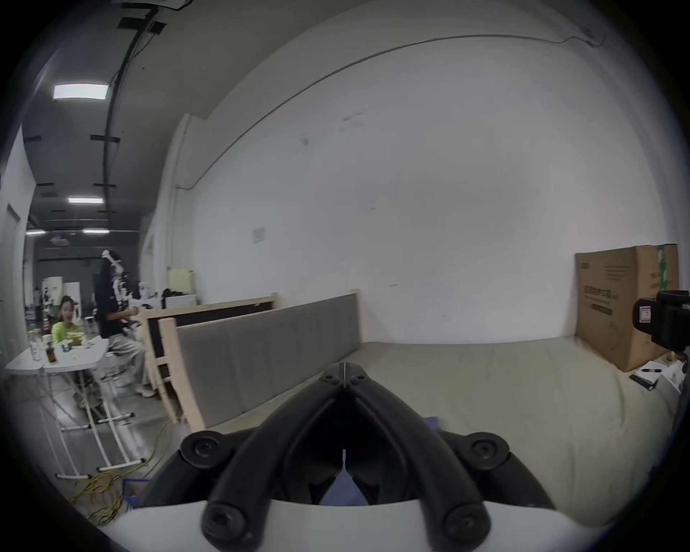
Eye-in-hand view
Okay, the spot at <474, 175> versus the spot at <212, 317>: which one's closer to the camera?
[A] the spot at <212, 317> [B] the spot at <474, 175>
B
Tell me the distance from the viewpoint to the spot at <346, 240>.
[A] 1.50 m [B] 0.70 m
A
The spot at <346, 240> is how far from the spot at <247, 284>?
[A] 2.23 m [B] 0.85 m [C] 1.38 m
C
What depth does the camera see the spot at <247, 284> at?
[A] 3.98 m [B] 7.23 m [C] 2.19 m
C
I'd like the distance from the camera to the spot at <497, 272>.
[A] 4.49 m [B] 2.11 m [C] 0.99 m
C
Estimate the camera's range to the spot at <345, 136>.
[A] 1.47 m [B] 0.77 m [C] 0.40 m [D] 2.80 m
A
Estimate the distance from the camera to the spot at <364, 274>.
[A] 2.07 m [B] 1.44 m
B
